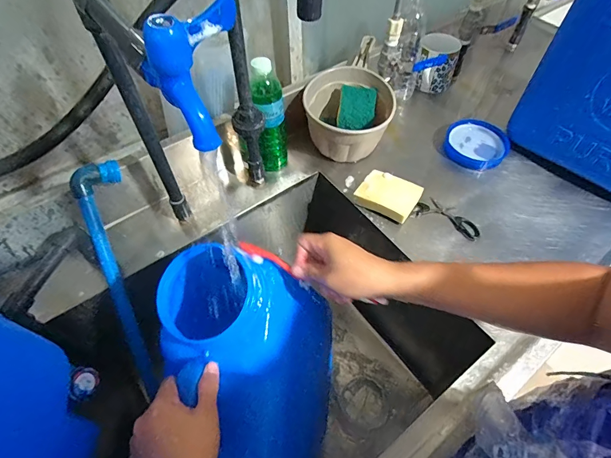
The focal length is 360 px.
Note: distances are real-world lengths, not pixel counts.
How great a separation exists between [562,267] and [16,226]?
2.316ft

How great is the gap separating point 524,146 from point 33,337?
0.84 meters

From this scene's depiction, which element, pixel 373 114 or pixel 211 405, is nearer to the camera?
pixel 211 405

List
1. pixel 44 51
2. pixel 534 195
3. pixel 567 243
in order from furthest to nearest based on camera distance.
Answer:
pixel 534 195, pixel 567 243, pixel 44 51

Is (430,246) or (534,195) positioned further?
(534,195)

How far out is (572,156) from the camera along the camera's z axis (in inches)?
26.28

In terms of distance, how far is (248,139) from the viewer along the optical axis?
0.59 m

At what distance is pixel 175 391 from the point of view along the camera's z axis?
0.36 m

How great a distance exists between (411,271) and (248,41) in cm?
58.9

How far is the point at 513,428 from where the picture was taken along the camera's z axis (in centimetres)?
24.9

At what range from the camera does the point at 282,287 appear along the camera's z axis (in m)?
0.44

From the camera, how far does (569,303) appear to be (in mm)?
347

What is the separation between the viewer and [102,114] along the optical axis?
65.9cm

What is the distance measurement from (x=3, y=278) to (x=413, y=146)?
0.76 metres

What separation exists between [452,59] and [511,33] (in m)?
0.31

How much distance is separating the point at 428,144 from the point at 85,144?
660 millimetres

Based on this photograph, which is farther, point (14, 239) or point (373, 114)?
point (373, 114)

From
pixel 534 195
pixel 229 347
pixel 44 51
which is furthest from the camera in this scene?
pixel 534 195

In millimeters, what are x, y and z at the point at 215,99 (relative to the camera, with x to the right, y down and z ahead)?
(-152, -220, 623)

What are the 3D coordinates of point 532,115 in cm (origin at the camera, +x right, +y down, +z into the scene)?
(41.8, -20.9, 65.3)

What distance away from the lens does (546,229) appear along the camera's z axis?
62.8 centimetres

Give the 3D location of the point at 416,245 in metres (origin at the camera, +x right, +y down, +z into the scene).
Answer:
(0.189, 0.027, 0.607)

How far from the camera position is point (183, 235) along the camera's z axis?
0.65 m
